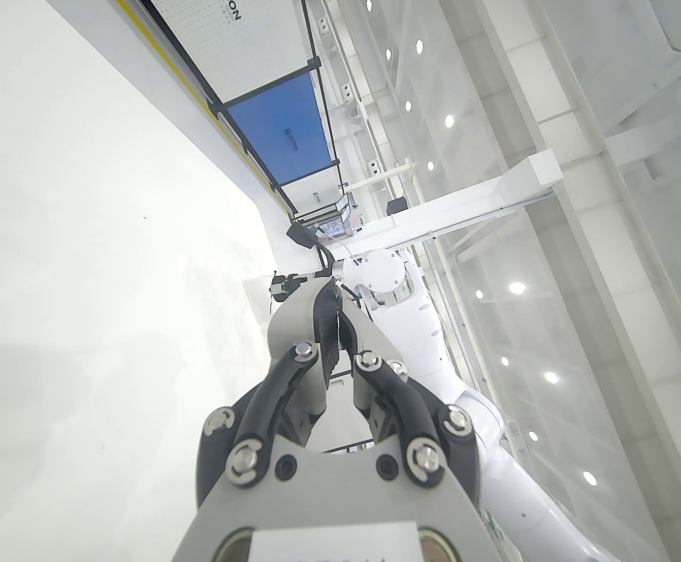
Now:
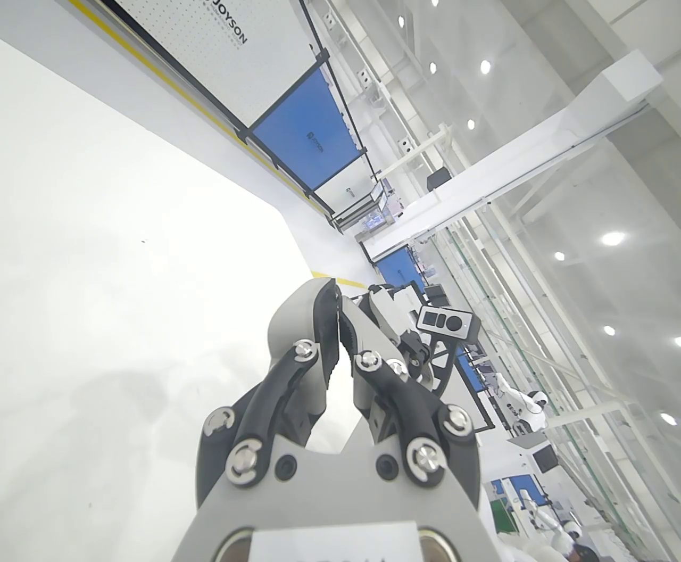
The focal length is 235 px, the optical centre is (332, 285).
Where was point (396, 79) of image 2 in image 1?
[375, 104]
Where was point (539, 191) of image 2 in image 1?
[471, 236]
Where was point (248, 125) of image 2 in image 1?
[223, 101]
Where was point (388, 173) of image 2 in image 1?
[354, 189]
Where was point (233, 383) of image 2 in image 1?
[209, 366]
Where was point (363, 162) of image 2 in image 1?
[334, 172]
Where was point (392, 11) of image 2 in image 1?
[382, 41]
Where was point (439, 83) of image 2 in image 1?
[411, 121]
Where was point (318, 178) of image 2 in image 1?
[288, 175]
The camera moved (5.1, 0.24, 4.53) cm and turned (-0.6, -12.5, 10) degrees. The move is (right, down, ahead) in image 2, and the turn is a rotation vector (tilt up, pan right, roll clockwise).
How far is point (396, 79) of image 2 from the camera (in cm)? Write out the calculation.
In image 1: (375, 104)
Lens distortion: small
With the camera's turn undone = (375, 104) rotated by (0.6, 12.5, -10) degrees = (396, 81)
Shift in y = 81 - 79 = 2 px, too small to triangulate
Depth by eye: about 434.8 cm
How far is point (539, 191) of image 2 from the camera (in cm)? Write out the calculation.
In image 1: (471, 236)
Lens distortion: small
With the camera's turn undone = (471, 236) rotated by (0.6, 12.5, -10) degrees = (538, 192)
Shift in x = 538 - 539 = -1 px, too small to triangulate
Depth by eye: about 333.5 cm
